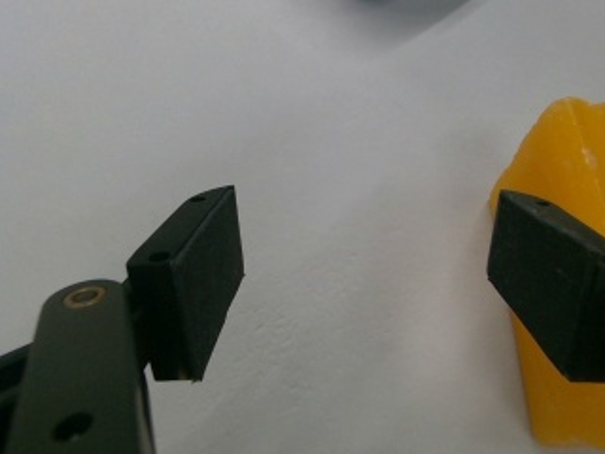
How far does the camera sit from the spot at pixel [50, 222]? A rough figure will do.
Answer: Looking through the camera, the spot at pixel [50, 222] is about 0.20 m away.
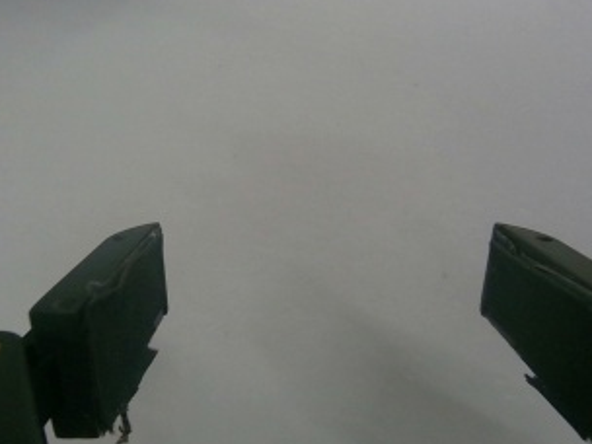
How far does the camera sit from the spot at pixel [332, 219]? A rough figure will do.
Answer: Looking through the camera, the spot at pixel [332, 219] is about 0.16 m away.
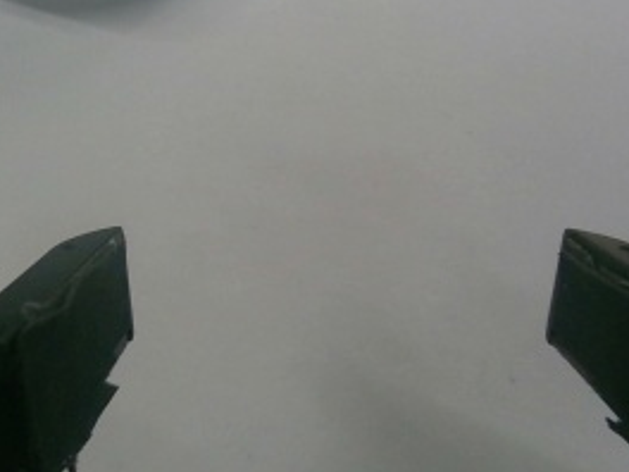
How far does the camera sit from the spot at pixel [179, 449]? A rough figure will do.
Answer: Looking through the camera, the spot at pixel [179, 449] is about 0.14 m away.
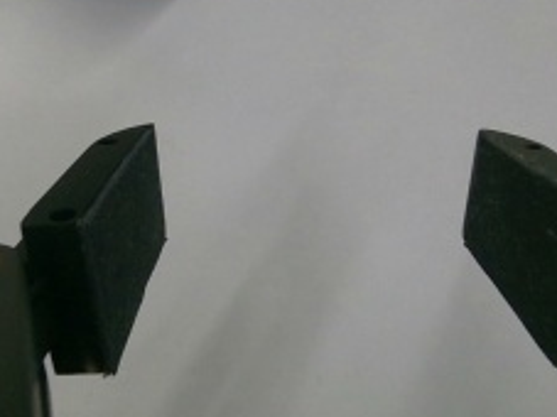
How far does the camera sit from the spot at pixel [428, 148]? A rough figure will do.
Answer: Looking through the camera, the spot at pixel [428, 148] is about 0.19 m away.
